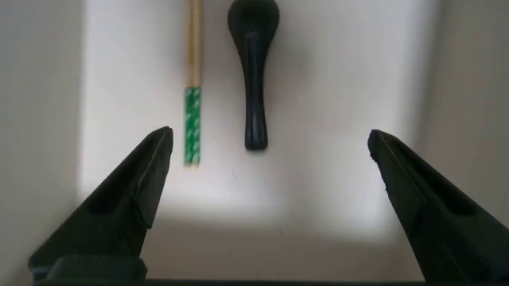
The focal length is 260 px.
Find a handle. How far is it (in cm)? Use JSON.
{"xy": [257, 139], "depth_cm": 25.1}
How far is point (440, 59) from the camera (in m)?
0.218
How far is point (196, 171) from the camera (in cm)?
26.7
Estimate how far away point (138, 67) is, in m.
0.252
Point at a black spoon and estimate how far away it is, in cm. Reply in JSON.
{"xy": [253, 14], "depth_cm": 22.5}
